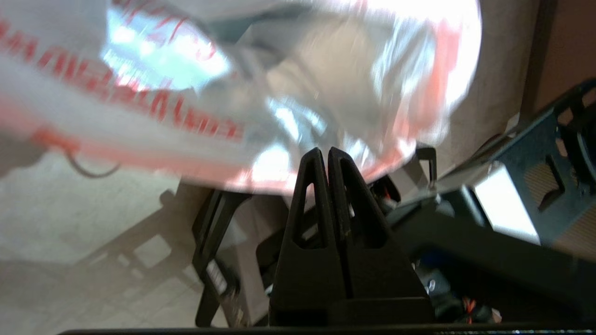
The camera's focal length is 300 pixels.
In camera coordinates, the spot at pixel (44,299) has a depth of 62.0 cm.
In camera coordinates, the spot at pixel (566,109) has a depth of 37.9 cm.
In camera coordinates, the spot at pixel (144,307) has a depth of 75.2 cm.
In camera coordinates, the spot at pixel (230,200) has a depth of 44.6 cm.
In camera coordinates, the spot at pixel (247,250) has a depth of 47.1 cm.
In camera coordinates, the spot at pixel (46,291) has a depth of 61.3 cm.
